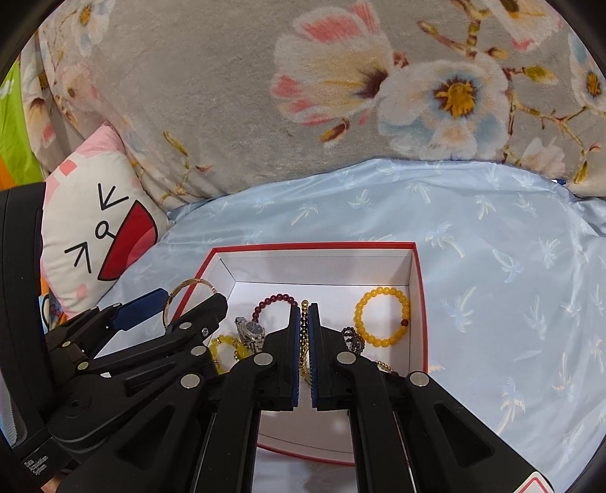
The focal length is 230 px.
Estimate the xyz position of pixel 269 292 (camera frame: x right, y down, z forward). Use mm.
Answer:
(-44, 47, 284)

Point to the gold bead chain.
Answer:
(303, 334)

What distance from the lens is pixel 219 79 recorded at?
10.11 inches

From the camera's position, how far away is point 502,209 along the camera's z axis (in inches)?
9.39

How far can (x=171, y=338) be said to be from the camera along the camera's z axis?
9.4 centimetres

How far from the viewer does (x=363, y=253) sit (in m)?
0.222

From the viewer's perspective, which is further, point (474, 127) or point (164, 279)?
point (164, 279)

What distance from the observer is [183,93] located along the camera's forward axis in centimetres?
27.6

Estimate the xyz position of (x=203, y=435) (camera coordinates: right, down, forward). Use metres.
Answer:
(-0.032, 0.058, 0.054)

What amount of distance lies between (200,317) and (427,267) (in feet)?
0.757

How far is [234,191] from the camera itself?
45.2 cm

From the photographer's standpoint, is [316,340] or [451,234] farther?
[451,234]

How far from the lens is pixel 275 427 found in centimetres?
17.0

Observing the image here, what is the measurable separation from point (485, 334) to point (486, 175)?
269mm

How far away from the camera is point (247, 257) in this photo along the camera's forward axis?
0.878 feet

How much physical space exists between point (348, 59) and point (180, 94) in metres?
0.266

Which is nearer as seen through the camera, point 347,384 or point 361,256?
point 347,384

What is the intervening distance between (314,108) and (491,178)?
30.8 cm
